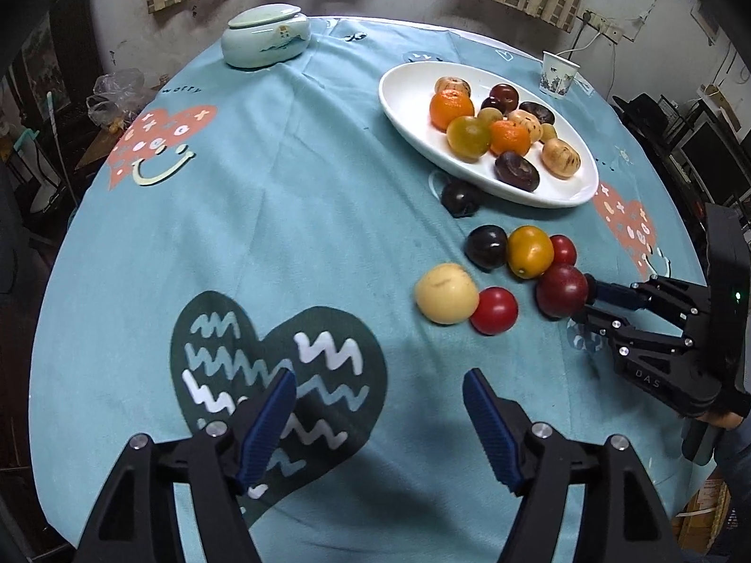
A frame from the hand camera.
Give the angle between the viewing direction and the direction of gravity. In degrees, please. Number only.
25
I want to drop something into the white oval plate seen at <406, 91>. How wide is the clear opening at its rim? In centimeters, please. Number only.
23.7
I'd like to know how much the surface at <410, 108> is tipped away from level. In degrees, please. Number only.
18
